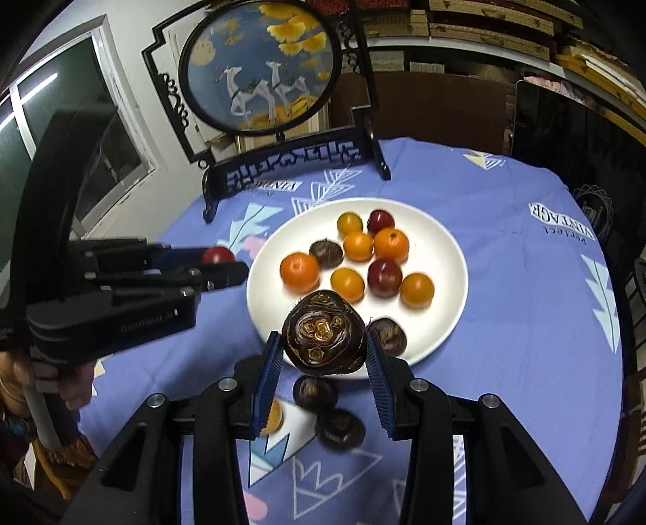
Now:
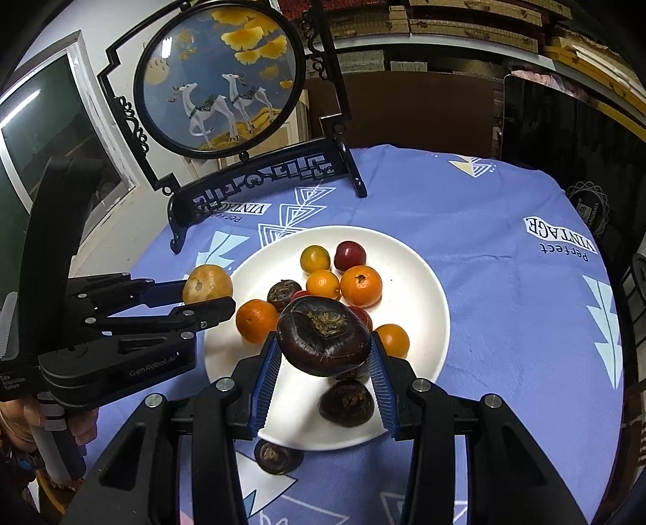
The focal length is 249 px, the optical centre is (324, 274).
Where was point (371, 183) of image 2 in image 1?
[394, 168]
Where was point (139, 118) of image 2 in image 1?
[182, 94]
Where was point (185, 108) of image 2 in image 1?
[228, 89]
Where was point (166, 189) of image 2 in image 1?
[202, 162]
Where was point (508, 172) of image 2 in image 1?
[517, 167]
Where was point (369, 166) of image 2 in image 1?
[391, 155]
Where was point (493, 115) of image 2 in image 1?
[505, 117]
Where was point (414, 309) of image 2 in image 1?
[436, 266]
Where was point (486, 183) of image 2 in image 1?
[496, 175]
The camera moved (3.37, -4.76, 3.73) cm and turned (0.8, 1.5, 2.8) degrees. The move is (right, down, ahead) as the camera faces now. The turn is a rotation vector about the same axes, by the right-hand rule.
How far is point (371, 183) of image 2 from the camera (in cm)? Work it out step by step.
Match in image 1: (394, 168)
Lens distortion: too large to triangulate
Depth by eye ≈ 43.0 cm
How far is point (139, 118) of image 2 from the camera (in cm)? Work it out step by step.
Match in image 1: (182, 94)
Lens distortion: too large to triangulate
Depth by eye ≈ 28.6 cm
